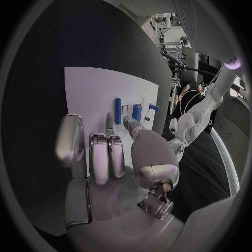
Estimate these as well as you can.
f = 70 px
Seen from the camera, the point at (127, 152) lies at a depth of twenty-seven centimetres.
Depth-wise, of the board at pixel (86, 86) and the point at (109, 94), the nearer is the board at pixel (86, 86).
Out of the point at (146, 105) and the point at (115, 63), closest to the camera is the point at (115, 63).
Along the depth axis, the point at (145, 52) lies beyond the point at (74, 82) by eleven centimetres.
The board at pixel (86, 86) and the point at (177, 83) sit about one hundred seventy centimetres from each other.
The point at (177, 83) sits one hundred fourteen centimetres from the camera.
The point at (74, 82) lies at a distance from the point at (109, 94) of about eight centimetres.
